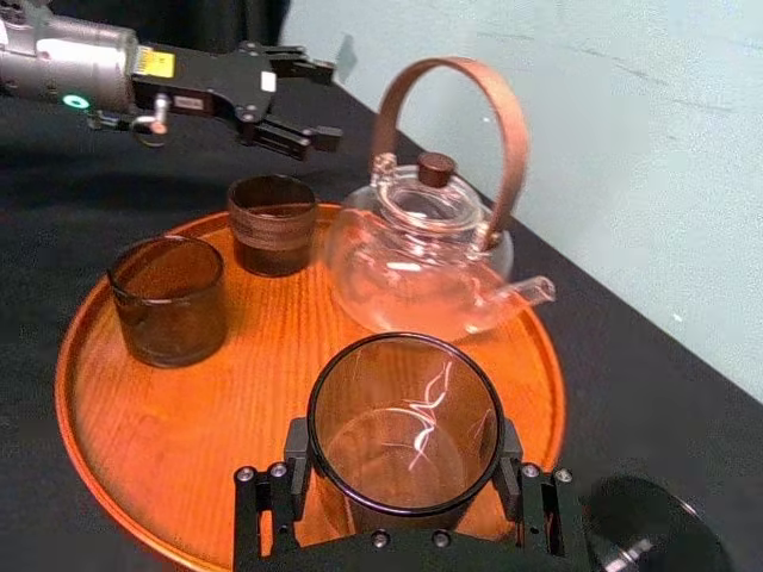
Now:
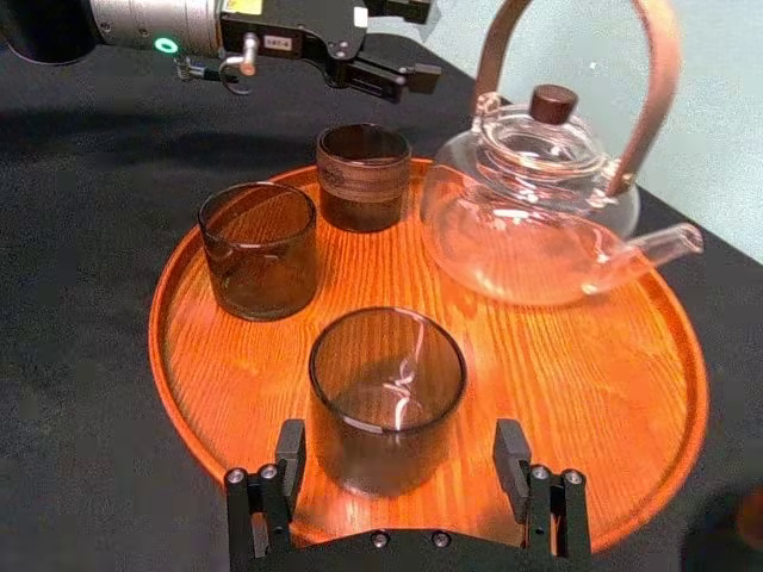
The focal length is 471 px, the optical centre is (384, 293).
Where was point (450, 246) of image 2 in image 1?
[354, 289]
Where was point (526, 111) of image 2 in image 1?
[416, 173]
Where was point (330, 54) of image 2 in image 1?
[239, 117]
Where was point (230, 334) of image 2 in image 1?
[140, 382]
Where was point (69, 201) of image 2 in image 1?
out of view
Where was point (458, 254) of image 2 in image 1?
[361, 297]
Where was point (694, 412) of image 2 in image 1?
[554, 436]
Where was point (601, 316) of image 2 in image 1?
[485, 351]
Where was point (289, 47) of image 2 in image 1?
[199, 106]
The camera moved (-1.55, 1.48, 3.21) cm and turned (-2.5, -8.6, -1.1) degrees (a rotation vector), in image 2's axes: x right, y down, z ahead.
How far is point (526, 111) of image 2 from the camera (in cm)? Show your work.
Same point in image 1: (416, 173)
Lens distortion: small
Without the rotation = (416, 173) rotated by (2.5, 8.6, 1.1) degrees = (492, 149)
Parallax in y = 149 - 111 = 38 px
Pixels from centre = 149 - 293 = -144 px
Depth = (focal length * move down - pixels from centre * move ahead) / parallax = (471 * 1.48 - (-144) * 3.21) / 38 = (697.08 - (-462.24)) / 38 = 1159.32 / 38 = 30.5 cm
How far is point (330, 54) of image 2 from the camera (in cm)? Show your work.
Same point in image 1: (239, 117)
Lens distortion: small
Without the rotation = (239, 117) rotated by (2.5, 8.6, 1.1) degrees = (315, 97)
Parallax in y = 97 - 54 = 43 px
Pixels from centre = 97 - 293 = -196 px
Depth = (focal length * move down - pixels from centre * move ahead) / parallax = (471 * 1.48 - (-196) * 3.21) / 43 = (697.08 - (-629.16)) / 43 = 1326.24 / 43 = 30.8 cm
